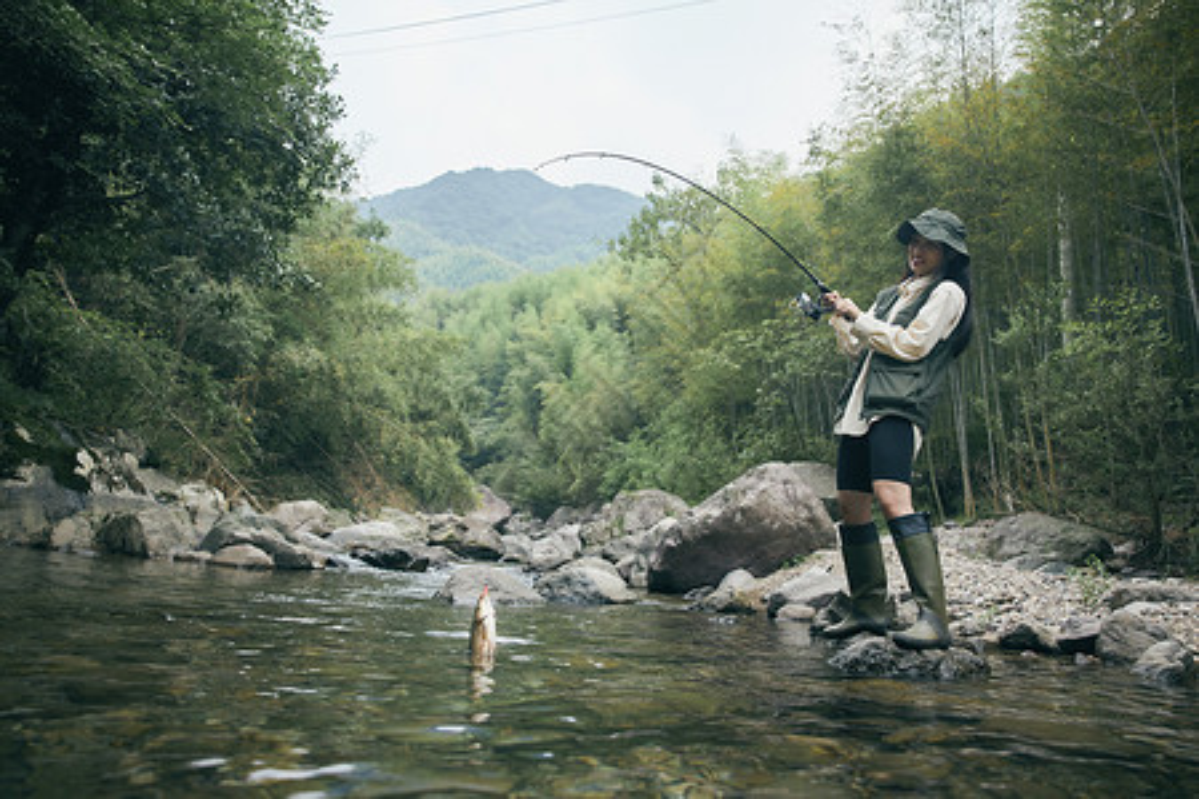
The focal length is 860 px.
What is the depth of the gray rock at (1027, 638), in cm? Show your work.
Endpoints: (996, 639), (1058, 645)
Physical span ~ 35.6 cm
Span in the image = sqrt((1058 - 996)**2 + (645 - 639)**2) = 62 px
Distance = focal length * physical span / span in the image = 860 * 35.6 / 62 = 493.8 cm
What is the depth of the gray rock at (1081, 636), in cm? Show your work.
Endpoints: (1056, 638), (1098, 638)
Physical span ~ 23.2 cm
Span in the image = 1098 - 1056 = 42 px
Distance = focal length * physical span / span in the image = 860 * 23.2 / 42 = 475.0 cm
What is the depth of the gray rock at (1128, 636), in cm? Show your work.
Endpoints: (1097, 635), (1169, 635)
Physical span ~ 38.7 cm
Span in the image = 1169 - 1097 = 72 px
Distance = focal length * physical span / span in the image = 860 * 38.7 / 72 = 462.2 cm
